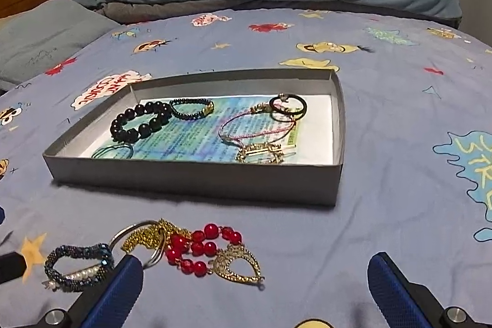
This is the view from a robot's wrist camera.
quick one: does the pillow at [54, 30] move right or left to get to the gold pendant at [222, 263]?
right
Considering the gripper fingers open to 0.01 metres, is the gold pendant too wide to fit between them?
yes
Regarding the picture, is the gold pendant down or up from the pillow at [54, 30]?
down
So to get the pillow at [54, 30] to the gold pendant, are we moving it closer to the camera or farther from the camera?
closer
